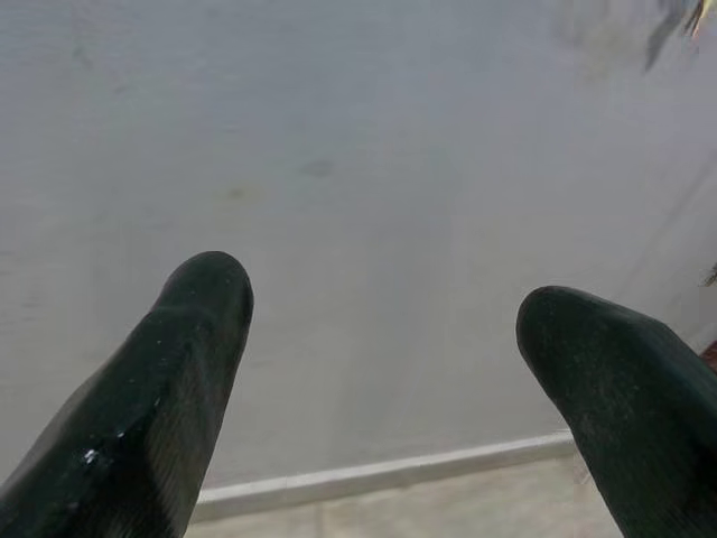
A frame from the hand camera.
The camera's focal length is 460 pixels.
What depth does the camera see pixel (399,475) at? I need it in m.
~0.857 m
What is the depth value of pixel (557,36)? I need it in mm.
~378 mm
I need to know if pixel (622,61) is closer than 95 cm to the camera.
Yes
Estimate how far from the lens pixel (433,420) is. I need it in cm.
~78.4 cm
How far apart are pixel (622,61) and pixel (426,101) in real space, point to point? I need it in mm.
~189 mm
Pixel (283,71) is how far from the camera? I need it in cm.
~34.5 cm
